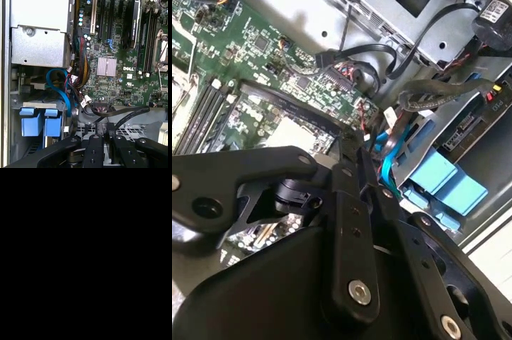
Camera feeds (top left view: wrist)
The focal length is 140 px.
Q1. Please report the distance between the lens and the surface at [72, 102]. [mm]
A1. It's about 242 mm away.

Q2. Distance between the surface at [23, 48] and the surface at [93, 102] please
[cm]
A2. Looks like 20.6 cm.

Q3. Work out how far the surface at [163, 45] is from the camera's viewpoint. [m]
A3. The camera is 0.324 m from the surface at [163, 45].

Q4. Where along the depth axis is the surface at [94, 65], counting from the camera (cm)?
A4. Close to 32.2 cm.

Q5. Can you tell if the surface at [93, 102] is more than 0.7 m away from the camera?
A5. nope

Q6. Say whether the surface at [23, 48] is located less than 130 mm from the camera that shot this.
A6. nope

